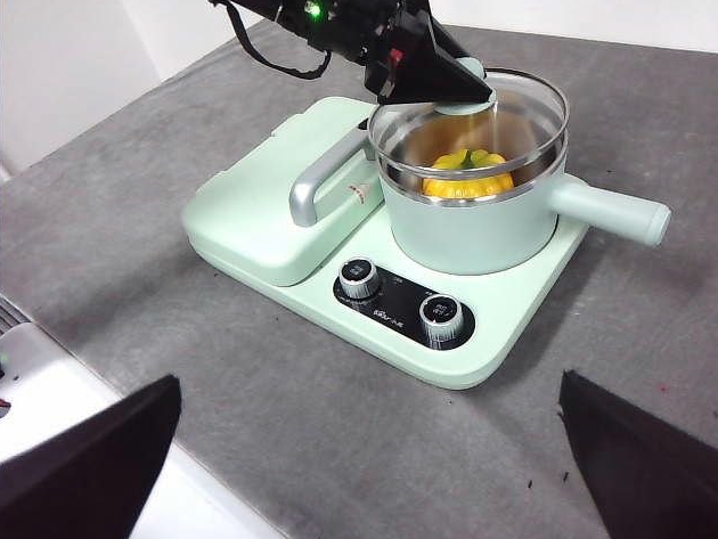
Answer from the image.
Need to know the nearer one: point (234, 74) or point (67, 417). point (67, 417)
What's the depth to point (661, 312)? roughly 17.4 inches
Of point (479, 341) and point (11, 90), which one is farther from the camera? point (11, 90)
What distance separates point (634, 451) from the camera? roughly 3.6 inches
